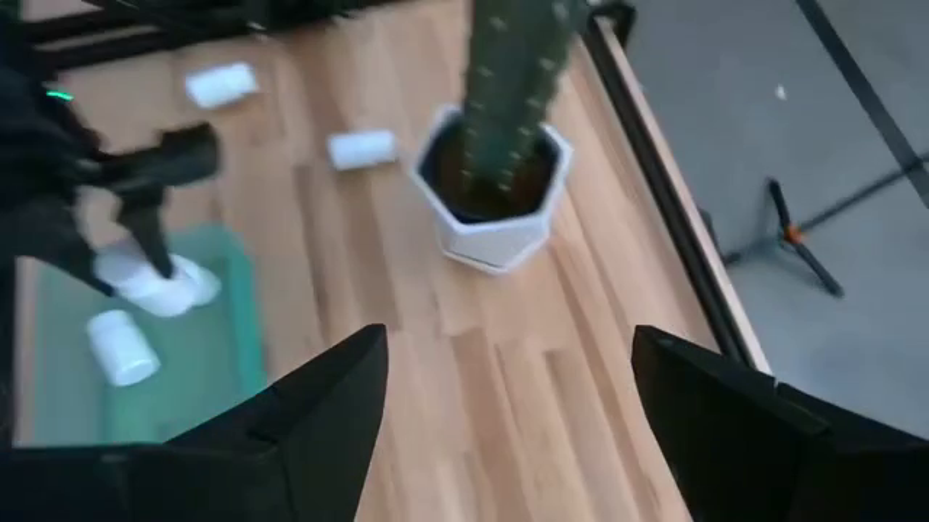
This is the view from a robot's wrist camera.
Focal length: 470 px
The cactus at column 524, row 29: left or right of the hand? Right
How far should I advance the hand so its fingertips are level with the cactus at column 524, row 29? 17.7 centimetres
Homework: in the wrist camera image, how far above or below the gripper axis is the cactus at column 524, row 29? Up by 8.4 centimetres
